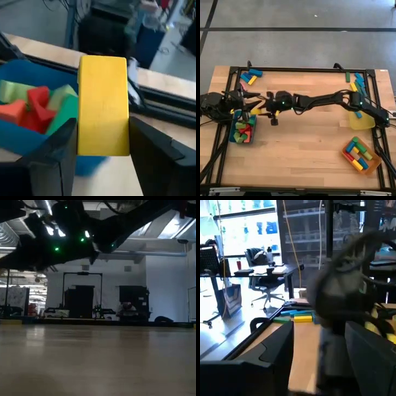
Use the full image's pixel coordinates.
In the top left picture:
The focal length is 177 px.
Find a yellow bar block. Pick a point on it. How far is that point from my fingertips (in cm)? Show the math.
Where the fingertips would meet: pixel (99, 126), depth ≈ 10.9 cm
Yellow bar block: pixel (103, 106), depth ≈ 10.2 cm
Forward = object depth - fingertip depth = 10.2 - 10.9 = -0.7 cm
Right of the fingertips ≈ 0.2 cm
Down from the fingertips ≈ -1.3 cm
Total distance = √(forward² + right² + down²) = √((-0.7)² + 0.2² + (-1.3)²) = 1.5 cm
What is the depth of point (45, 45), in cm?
48.7
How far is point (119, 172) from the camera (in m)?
0.237
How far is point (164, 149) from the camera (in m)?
0.065
